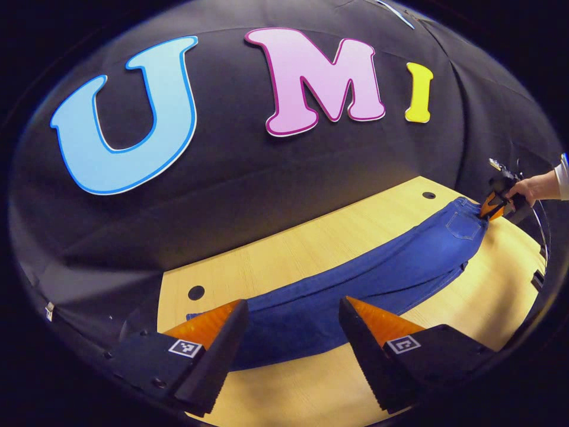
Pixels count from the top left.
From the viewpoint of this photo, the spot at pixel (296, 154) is 37.0 cm away.
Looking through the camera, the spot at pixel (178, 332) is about 7.6 cm away.
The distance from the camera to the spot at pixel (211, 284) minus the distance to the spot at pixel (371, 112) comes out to 6.5 cm.
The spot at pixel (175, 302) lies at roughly 38.5 cm from the camera.
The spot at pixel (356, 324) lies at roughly 9.4 cm from the camera.
